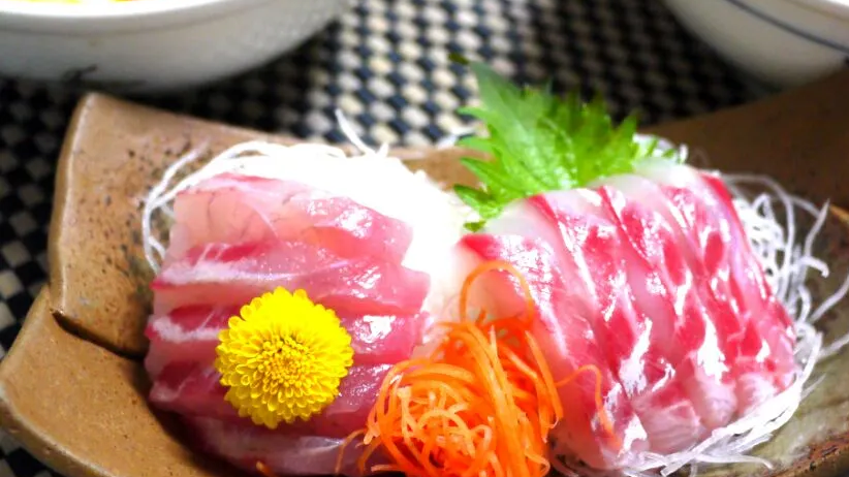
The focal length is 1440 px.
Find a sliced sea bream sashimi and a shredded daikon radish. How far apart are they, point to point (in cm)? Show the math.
Sliced sea bream sashimi: at (643, 309), depth ≈ 33.7 cm
Shredded daikon radish: at (442, 231), depth ≈ 35.8 cm
Gap in the image plane ≈ 5.1 cm
Depth gap = 35.8 − 33.7 = 2.1 cm
Distance = √(gap in the image plane² + depth gap²) = √(5.1² + 2.1²) = 5.5 cm
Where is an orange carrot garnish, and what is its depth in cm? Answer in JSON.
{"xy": [460, 425], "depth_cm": 31.6}
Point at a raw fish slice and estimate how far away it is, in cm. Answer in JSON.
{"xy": [211, 320], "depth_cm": 33.0}
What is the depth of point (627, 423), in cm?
32.6
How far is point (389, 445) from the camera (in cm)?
31.4
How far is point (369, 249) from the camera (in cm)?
33.6
